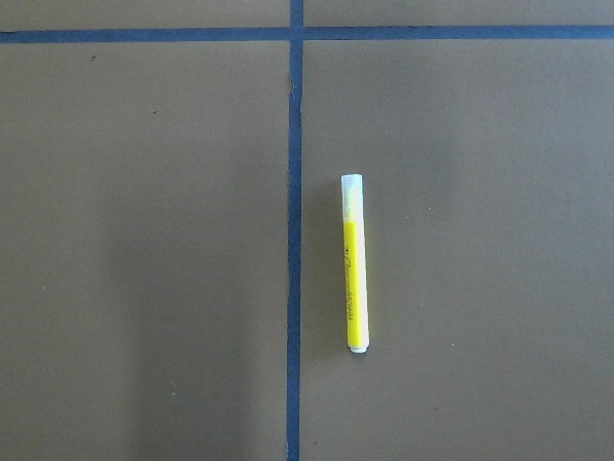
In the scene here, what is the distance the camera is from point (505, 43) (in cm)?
36.3

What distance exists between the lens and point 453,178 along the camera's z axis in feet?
1.19

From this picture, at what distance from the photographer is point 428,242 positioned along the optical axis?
1.194 ft

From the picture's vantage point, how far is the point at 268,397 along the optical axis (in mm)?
367

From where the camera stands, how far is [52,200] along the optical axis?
37.0 centimetres

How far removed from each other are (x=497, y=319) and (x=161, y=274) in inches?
10.22

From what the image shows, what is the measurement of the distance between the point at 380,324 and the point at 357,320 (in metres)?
0.02

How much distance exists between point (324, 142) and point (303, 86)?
0.05 metres

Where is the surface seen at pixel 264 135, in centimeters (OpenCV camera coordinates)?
(-3.3, -7.4, 36.7)

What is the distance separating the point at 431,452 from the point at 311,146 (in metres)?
0.25

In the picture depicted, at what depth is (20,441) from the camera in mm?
371

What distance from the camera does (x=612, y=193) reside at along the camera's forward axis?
1.184ft

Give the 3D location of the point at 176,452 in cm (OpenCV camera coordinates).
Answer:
(-10.1, 17.2, 36.8)

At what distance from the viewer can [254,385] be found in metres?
0.37

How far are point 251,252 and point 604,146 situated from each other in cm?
28.0

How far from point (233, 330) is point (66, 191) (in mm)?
170

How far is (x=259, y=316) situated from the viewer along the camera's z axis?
36.7cm

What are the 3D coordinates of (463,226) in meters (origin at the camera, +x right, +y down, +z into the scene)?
(0.119, -0.003, 0.363)
